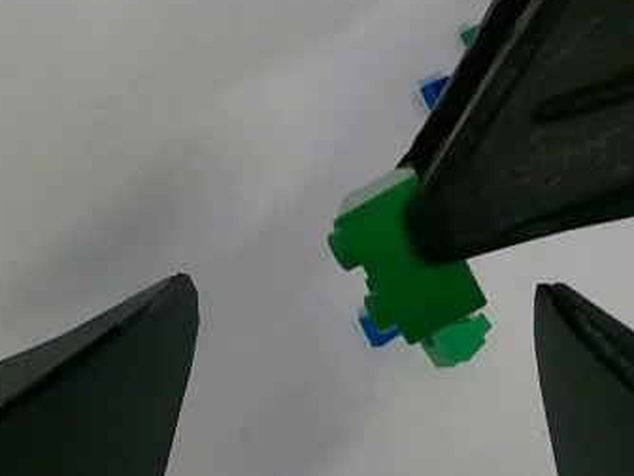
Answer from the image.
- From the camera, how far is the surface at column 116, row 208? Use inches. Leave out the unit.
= 12
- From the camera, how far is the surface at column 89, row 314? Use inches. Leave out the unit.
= 12
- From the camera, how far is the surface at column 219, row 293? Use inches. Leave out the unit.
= 13
